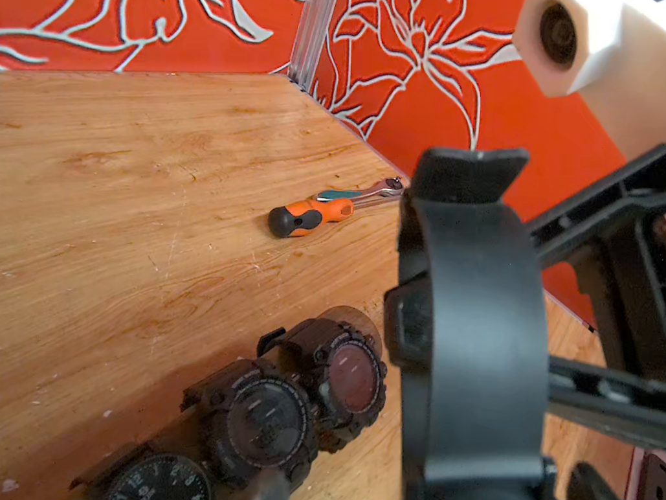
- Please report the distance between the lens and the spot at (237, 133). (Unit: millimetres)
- 648 millimetres
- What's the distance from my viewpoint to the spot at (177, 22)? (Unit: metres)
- 0.652 metres
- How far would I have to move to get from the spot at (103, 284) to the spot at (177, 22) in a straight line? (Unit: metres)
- 0.431 metres
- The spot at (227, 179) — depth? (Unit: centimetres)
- 54.5 centimetres
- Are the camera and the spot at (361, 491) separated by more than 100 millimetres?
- yes
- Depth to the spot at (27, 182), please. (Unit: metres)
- 0.435 metres
